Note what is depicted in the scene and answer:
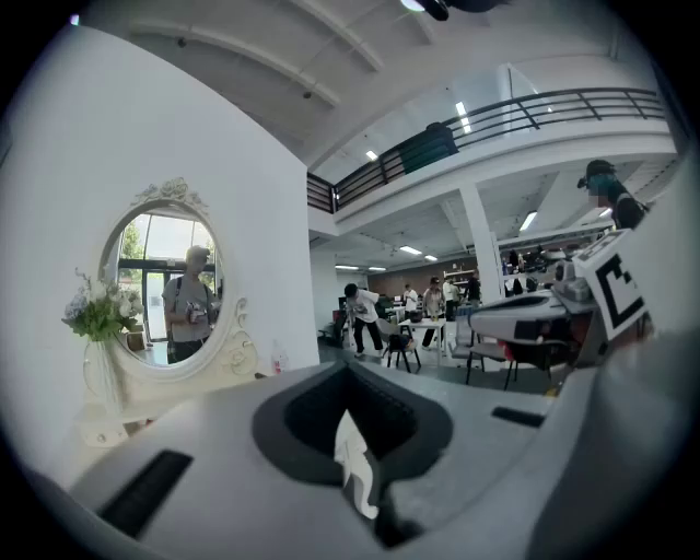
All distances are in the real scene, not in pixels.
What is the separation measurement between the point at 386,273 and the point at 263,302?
4.627 meters

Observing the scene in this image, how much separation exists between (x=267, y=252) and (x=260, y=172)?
37.9 cm

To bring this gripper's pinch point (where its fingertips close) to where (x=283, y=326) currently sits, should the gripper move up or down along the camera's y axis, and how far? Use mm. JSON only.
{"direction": "down", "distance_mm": 141}

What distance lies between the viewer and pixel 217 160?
454 mm

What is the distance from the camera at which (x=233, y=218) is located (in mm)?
519

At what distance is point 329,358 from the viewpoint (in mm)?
2844

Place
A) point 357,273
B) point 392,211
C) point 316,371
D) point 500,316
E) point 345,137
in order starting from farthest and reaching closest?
point 357,273 → point 345,137 → point 392,211 → point 500,316 → point 316,371

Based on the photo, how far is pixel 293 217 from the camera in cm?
75.9

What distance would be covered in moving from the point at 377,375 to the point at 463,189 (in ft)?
8.135

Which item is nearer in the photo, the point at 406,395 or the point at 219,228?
the point at 406,395

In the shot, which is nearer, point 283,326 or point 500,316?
point 500,316

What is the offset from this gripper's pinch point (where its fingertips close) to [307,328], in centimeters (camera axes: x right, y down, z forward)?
(-19.9, 17.6, 64.0)

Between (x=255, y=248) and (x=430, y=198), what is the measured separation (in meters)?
2.373

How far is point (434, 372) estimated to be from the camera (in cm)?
197.2

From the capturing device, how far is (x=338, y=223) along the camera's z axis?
10.913ft

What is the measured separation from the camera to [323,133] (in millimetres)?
3162

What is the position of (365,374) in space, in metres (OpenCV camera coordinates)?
(0.010, 0.055, 0.088)

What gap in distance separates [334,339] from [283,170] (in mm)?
3629

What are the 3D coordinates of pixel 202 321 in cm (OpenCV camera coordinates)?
(-44.7, 12.6, 40.3)

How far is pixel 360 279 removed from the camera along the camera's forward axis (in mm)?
4850

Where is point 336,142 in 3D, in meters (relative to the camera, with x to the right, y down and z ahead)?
(-0.267, -3.076, 3.047)

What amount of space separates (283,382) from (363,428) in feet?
0.196

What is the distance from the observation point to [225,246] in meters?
0.492

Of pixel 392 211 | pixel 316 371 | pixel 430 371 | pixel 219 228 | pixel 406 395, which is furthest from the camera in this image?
pixel 392 211

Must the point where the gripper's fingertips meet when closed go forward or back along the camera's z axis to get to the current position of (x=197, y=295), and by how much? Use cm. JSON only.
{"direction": "forward", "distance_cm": 30.1}

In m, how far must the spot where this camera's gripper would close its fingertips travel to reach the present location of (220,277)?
0.567

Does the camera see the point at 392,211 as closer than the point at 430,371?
No
